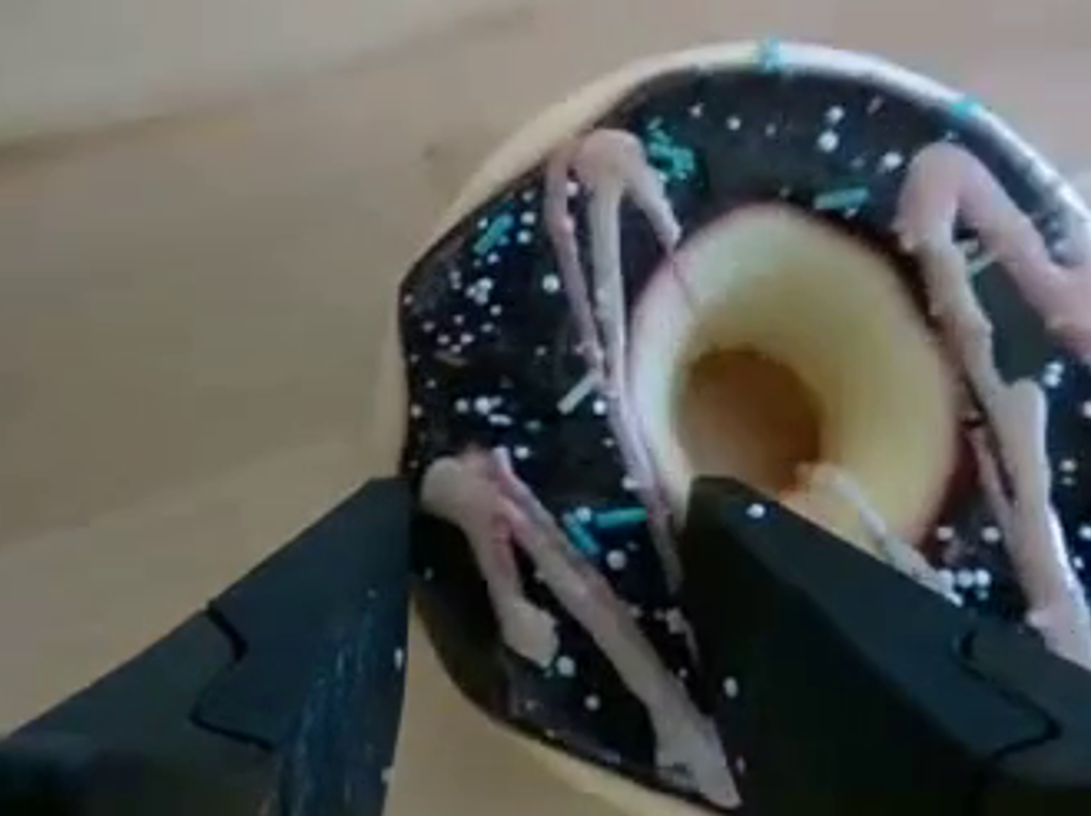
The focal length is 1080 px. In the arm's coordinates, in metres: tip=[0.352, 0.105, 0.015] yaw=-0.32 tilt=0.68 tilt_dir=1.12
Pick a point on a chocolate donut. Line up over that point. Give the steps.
Chocolate donut: at (906, 363)
Where the gripper would land: (516, 526)
Offset right in the image ≈ 0.039 m
Offset up in the image ≈ 0.015 m
Image right, in the arm's axes = (cos(yaw), sin(yaw)) = (cos(-0.32), sin(-0.32)) = (0.949, -0.315)
Image up, in the arm's axes = (-sin(yaw), cos(yaw)) = (0.315, 0.949)
Move = offset right * image right + offset up * image up = 0.039 * (0.949, -0.315) + 0.015 * (0.315, 0.949) = (0.042, 0.002) m
New position = tip + move = (0.352, 0.105) + (0.042, 0.002) = (0.394, 0.107) m
Length of the move = sqrt(0.042^2 + 0.002^2) = 0.042 m
Lined up before the move (within 0.02 m)? 0.042 >= 0.02, so no
